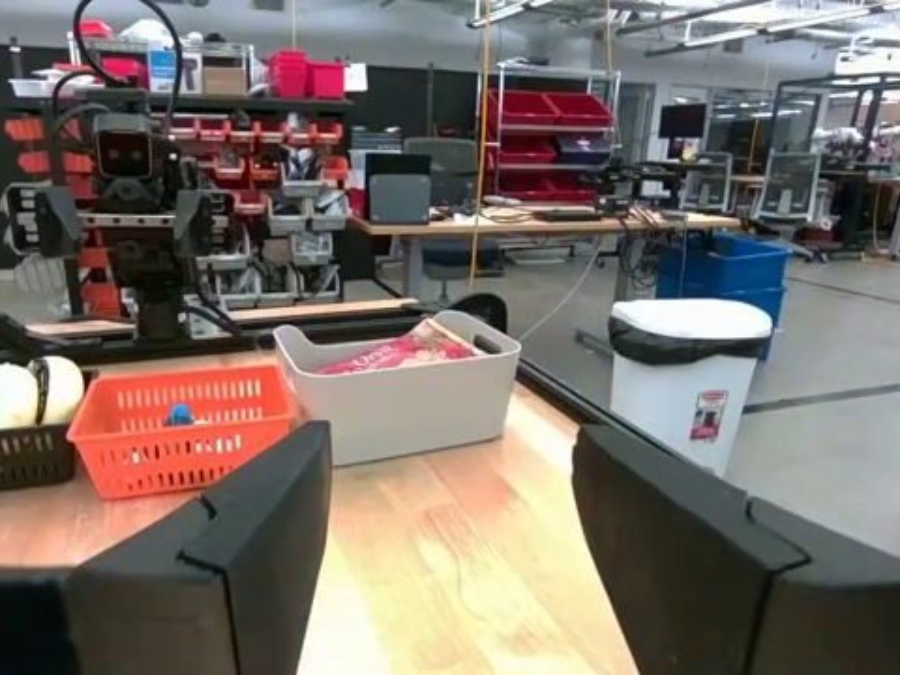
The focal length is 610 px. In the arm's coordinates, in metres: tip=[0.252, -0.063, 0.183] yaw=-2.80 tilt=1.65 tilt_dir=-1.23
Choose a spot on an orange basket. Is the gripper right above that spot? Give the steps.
Orange basket: pixel (149, 458)
Going straight down, the gripper lands: below the picture
Offset right in the picture ≈ -0.176 m
Offset up in the picture ≈ 0.274 m
Picture right, in the arm's axes = (cos(yaw), sin(yaw)) = (cos(-2.80), sin(-2.80)) = (-0.942, -0.335)
Picture up, in the arm's axes = (-sin(yaw), cos(yaw)) = (0.335, -0.942)
Move = offset right × picture right + offset up × picture up = -0.176 × (-0.942, -0.335) + 0.274 × (0.335, -0.942) = (0.258, -0.199) m
Goal = tip + move = (0.252, -0.063) + (0.258, -0.199) = (0.510, -0.262) m
Length of the move = √(0.258² + (-0.199)²) = 0.326 m
Lined up (within 0.02 m)? 0.326 ≥ 0.02, so no
